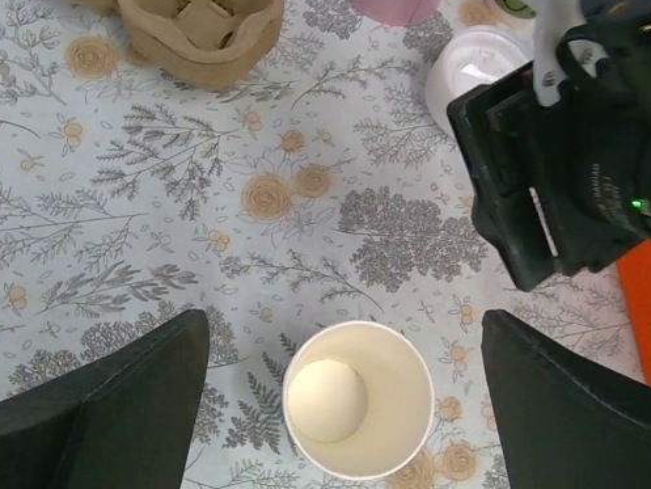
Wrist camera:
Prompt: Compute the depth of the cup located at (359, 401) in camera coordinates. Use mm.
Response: 422 millimeters, roughly.

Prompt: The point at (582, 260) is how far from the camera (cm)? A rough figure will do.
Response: I'd say 24 centimeters.

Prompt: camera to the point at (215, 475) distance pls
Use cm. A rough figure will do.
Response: Its depth is about 40 centimeters.

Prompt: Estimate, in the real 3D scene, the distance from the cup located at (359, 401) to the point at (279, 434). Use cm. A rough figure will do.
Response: approx 6 centimeters

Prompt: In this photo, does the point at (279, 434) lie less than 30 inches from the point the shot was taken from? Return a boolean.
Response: true

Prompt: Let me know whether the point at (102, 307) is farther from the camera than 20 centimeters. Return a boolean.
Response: true

